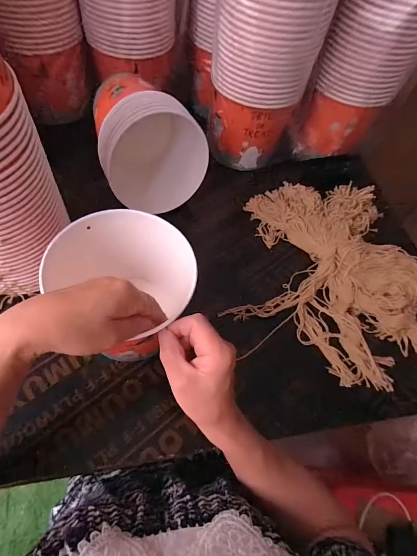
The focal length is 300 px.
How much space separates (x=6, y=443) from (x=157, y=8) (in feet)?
2.26

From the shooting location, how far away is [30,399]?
0.35 metres

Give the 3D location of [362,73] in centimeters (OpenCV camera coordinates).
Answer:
(24.5, -32.3, 54.1)

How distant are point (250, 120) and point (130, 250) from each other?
35.2cm

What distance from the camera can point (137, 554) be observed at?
0.684 feet

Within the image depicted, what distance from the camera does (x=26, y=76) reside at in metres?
0.56

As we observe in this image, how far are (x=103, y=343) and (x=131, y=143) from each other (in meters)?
0.40

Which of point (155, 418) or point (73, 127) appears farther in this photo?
point (73, 127)

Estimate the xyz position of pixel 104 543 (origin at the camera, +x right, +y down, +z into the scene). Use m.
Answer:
(-0.084, 0.214, 0.210)

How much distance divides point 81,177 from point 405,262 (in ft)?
2.17

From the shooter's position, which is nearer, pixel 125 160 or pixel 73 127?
pixel 125 160

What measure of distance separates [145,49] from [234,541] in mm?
721

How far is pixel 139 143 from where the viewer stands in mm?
515

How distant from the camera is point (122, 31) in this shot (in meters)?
0.54

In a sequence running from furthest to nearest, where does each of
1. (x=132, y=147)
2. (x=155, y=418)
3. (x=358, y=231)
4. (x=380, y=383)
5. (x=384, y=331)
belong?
(x=358, y=231) → (x=132, y=147) → (x=384, y=331) → (x=380, y=383) → (x=155, y=418)

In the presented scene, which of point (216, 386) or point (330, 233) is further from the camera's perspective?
point (330, 233)

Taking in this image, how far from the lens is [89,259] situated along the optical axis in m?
0.37

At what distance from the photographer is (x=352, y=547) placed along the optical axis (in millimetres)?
267

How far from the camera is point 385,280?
1.642ft

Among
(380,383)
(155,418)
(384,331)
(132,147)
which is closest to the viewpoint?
(155,418)

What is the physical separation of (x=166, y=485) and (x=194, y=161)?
481 millimetres

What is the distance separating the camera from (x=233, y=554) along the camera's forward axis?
211mm

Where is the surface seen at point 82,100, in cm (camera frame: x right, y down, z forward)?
(-25.6, -34.8, 62.2)
